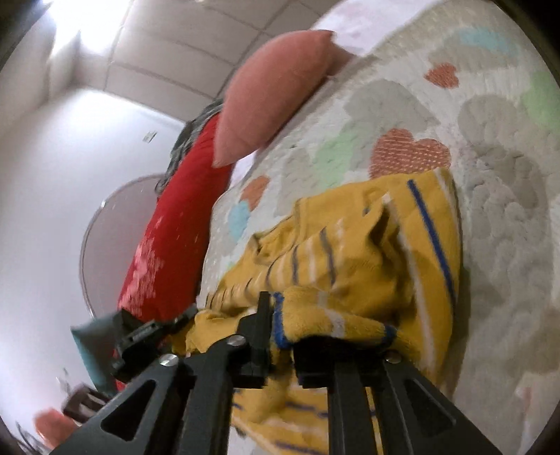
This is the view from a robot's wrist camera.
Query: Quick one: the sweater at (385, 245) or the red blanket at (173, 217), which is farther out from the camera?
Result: The red blanket.
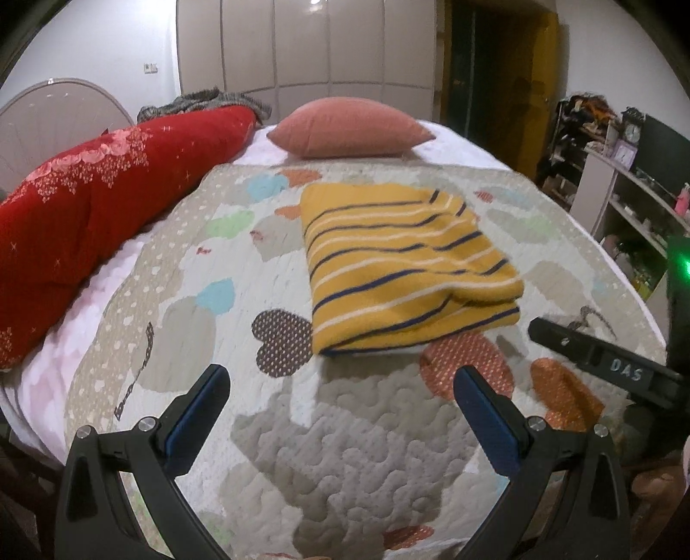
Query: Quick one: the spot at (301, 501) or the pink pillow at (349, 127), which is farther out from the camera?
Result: The pink pillow at (349, 127).
